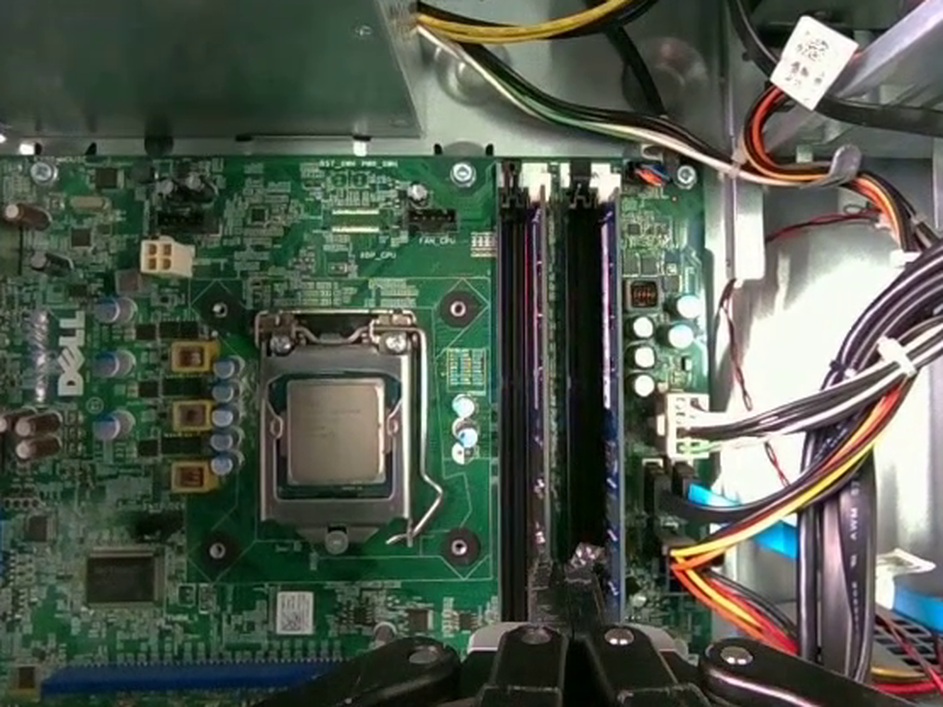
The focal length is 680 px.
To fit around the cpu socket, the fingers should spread 5 centimetres.
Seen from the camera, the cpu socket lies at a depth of 21 centimetres.
